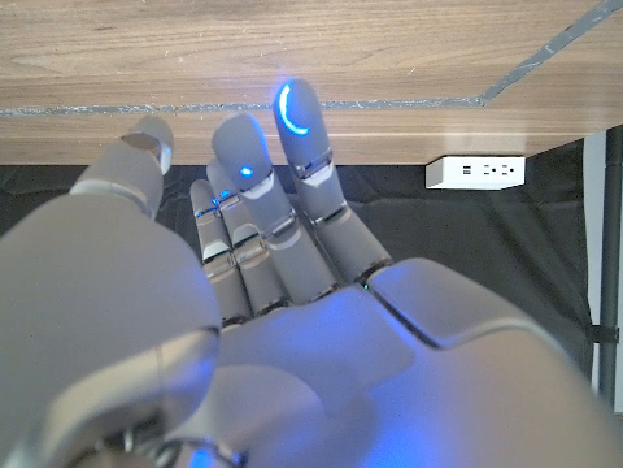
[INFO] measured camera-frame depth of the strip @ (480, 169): 563 mm
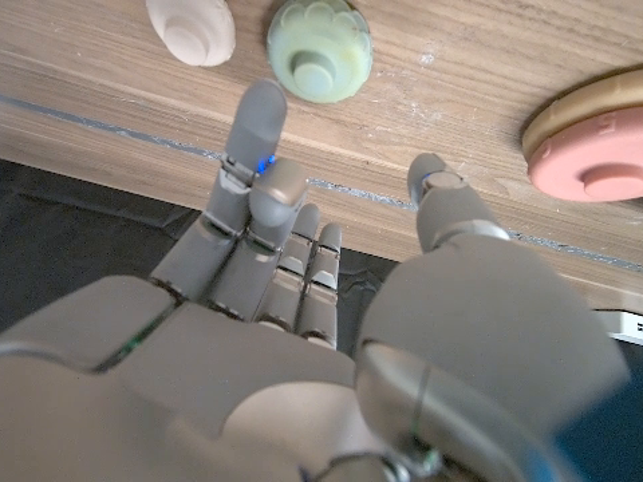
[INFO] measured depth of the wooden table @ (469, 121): 228 mm
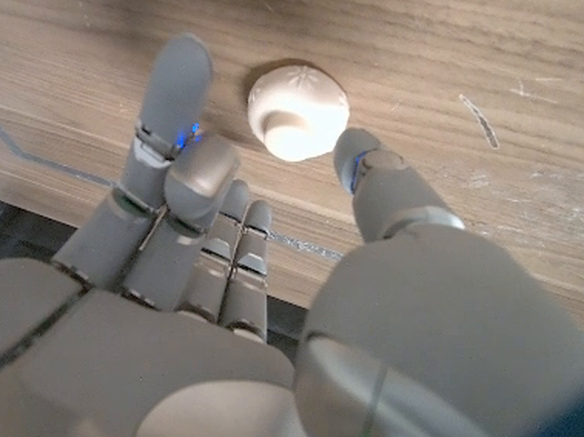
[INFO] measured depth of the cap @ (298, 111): 163 mm
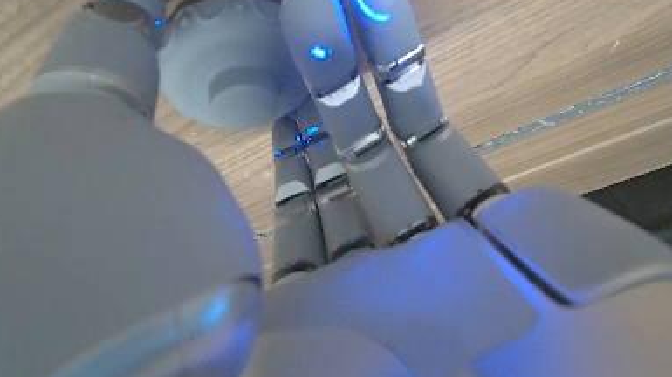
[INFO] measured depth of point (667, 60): 232 mm
